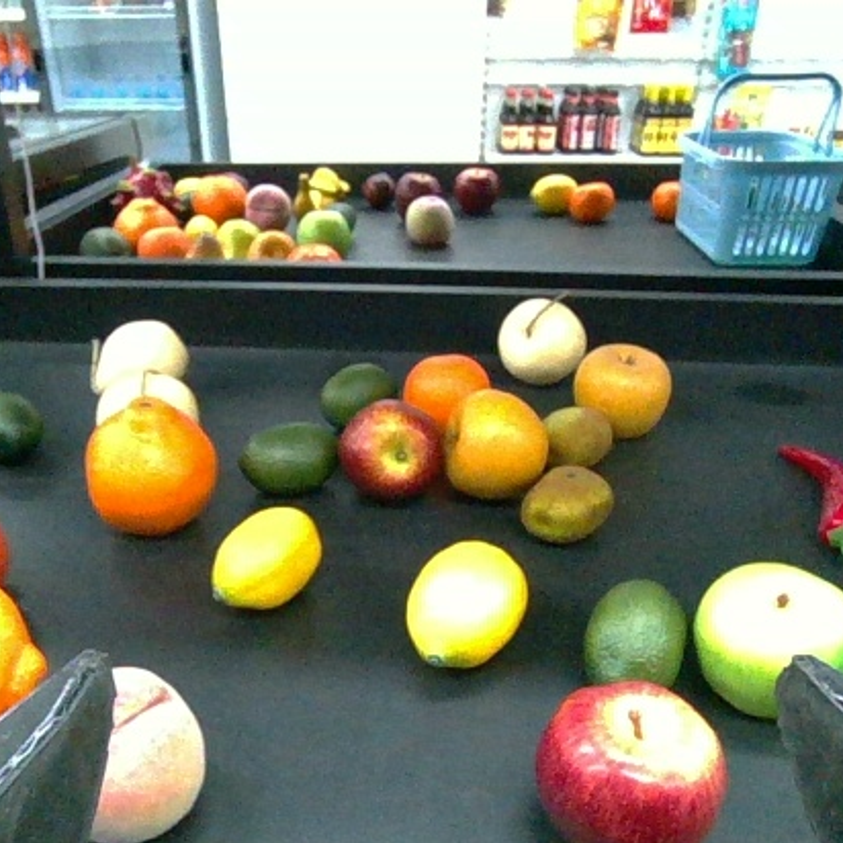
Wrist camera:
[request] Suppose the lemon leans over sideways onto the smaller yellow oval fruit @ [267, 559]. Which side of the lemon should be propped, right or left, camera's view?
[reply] Left.
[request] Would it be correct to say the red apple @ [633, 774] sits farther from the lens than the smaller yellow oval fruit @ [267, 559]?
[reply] No.
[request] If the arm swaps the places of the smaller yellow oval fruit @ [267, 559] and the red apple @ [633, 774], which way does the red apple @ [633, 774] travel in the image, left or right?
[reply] Left.
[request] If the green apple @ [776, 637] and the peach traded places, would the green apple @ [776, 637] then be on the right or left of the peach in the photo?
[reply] Left.
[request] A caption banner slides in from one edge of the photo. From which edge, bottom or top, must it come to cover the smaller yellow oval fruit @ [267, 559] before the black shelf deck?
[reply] Top.
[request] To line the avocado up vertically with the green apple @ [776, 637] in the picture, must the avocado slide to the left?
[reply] No.
